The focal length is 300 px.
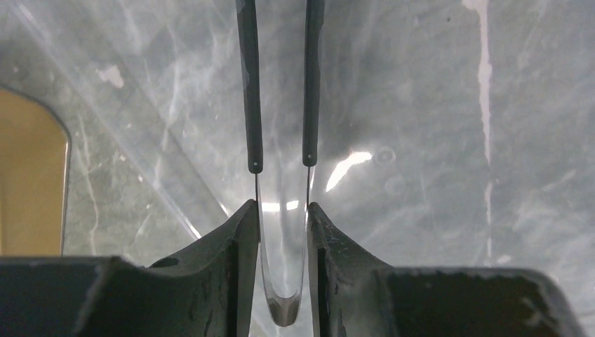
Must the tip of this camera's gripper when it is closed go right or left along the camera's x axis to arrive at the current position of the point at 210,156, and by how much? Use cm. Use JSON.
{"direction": "left", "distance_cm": 4.4}

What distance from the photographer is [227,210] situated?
0.637 ft

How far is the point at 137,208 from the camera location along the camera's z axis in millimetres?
199

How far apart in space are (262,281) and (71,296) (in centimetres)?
20.2

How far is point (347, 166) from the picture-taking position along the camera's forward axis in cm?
17.2

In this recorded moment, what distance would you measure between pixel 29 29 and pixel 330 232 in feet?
0.577

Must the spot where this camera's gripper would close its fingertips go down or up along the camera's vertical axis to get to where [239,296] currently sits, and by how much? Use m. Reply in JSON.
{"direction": "down", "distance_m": 0.020}

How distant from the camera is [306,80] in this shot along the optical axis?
15.1cm

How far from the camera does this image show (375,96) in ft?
0.499

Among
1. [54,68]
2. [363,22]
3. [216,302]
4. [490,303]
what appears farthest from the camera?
[54,68]

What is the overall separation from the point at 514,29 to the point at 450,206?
0.096 m

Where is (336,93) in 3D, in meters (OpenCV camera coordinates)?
(0.020, -0.039, 0.153)

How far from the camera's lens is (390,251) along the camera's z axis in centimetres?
20.1

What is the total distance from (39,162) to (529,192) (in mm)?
273

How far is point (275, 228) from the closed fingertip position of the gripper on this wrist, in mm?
52

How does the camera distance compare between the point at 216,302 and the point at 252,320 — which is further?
the point at 252,320

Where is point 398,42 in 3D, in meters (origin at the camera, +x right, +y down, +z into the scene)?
(0.047, -0.059, 0.139)

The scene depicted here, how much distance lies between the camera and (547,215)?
0.586 feet

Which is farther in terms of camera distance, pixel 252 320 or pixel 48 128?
pixel 252 320

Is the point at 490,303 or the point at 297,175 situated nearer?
the point at 490,303

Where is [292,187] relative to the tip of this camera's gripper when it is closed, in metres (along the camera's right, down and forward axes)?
(0.004, -0.007, 0.033)

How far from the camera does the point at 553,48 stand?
136 millimetres

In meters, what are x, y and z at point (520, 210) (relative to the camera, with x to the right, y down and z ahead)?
(0.133, 0.024, 0.178)

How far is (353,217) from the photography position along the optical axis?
0.623 ft

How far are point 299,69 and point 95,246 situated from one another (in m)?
0.196

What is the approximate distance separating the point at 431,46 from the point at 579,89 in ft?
0.246

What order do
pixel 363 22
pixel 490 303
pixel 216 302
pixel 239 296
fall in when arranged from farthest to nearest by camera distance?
pixel 363 22 > pixel 239 296 > pixel 216 302 > pixel 490 303
